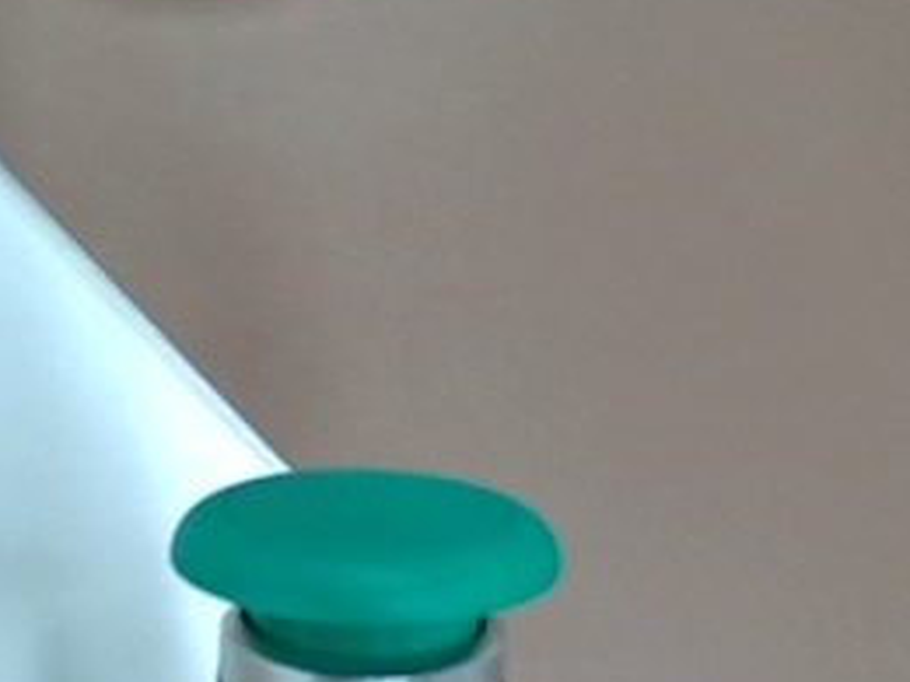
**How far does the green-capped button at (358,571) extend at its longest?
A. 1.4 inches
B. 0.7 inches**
A

